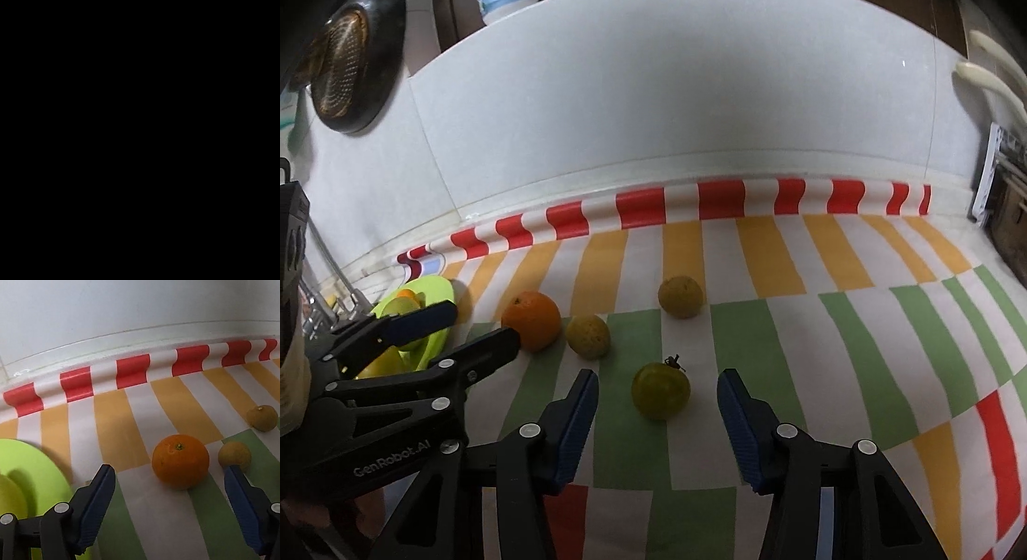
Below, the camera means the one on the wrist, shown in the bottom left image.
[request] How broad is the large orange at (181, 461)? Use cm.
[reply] 4
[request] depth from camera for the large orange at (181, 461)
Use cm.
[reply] 14
